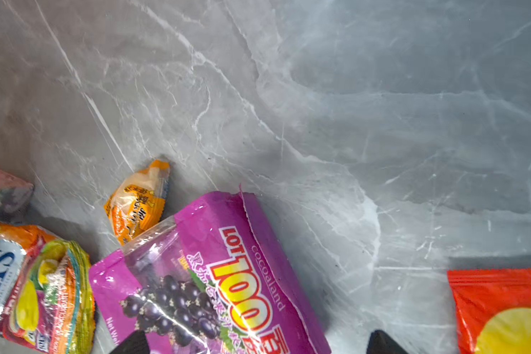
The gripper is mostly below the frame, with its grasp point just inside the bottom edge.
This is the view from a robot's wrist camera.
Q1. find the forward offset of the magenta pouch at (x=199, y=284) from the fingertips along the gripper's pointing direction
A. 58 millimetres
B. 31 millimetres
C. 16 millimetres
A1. A. 58 millimetres

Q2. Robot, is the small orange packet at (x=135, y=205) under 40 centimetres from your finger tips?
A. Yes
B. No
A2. A. Yes

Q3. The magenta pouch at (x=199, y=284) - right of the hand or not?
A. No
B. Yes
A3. A. No

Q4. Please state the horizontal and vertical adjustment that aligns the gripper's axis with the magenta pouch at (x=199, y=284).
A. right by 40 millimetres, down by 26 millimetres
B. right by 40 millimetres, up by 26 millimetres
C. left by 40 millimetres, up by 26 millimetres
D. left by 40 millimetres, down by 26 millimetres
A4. D. left by 40 millimetres, down by 26 millimetres

